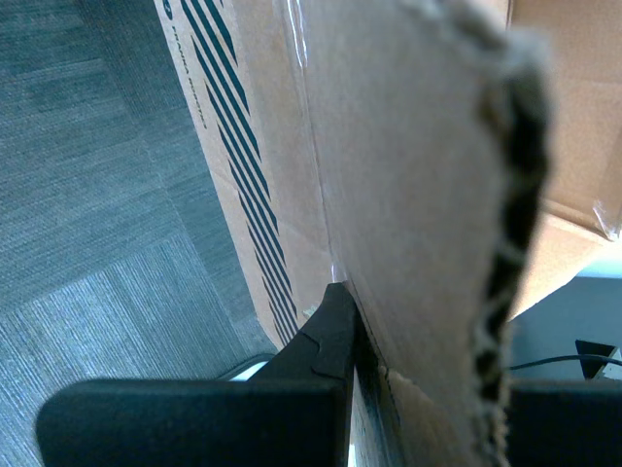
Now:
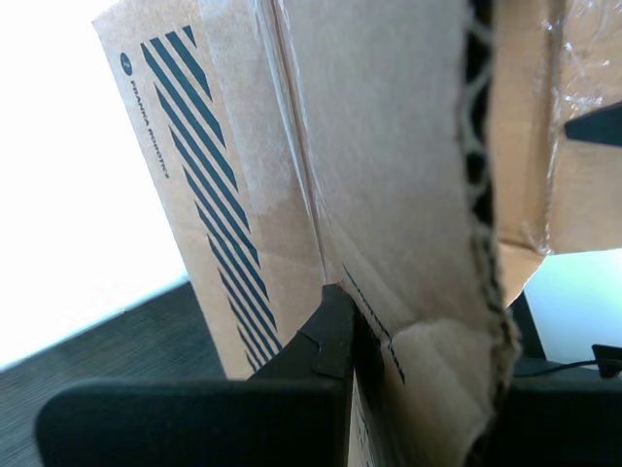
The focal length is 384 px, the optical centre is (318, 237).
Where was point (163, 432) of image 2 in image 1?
on the gripper
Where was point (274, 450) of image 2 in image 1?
on the gripper
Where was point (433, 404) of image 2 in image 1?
on the gripper
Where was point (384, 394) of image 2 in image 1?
on the gripper
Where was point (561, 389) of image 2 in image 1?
on the gripper
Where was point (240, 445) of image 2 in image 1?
on the gripper
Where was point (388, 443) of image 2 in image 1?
on the gripper
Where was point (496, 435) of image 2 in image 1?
on the gripper
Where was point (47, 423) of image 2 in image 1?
on the gripper
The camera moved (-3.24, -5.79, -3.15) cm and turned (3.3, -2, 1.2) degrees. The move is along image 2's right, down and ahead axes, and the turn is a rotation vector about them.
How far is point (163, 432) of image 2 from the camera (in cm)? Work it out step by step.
Same point in image 1: it moves with the camera, so can't triangulate
Depth ~ 3.5 cm
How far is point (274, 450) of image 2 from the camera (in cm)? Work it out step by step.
Same point in image 1: it moves with the camera, so can't triangulate
Depth ~ 3.6 cm
